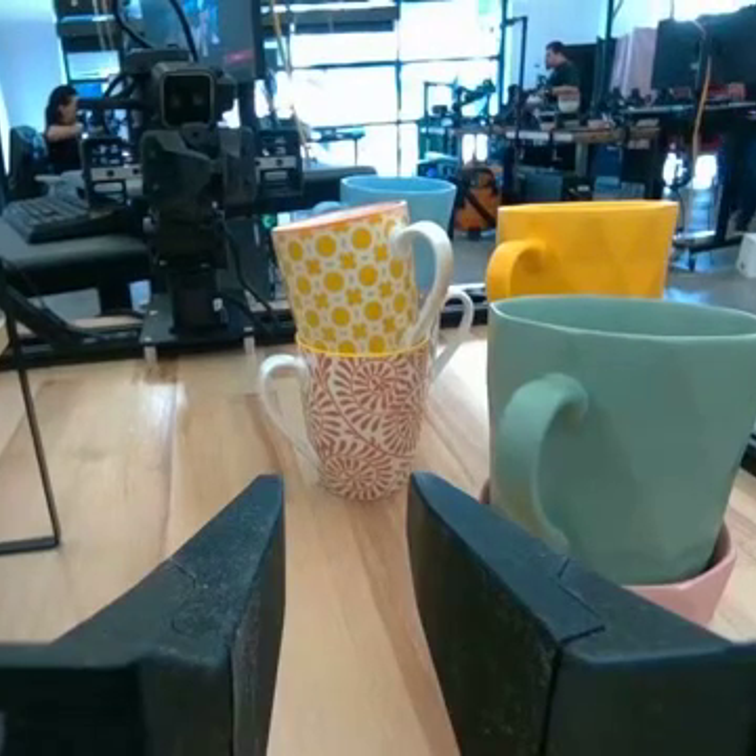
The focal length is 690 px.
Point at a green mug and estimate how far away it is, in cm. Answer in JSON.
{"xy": [626, 379], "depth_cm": 21.4}
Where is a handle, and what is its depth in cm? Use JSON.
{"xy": [553, 397], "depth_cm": 21.7}
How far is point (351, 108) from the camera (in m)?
4.698
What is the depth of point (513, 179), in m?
5.022
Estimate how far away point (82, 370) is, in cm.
72.9
